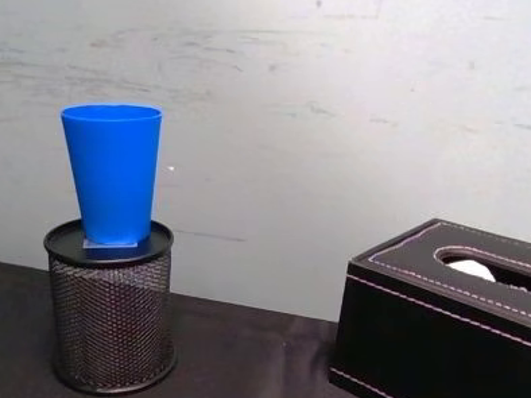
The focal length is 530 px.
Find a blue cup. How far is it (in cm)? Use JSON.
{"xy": [112, 139], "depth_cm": 30.9}
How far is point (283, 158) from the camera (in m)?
0.67
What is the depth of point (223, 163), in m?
0.70
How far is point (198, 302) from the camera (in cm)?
47.4
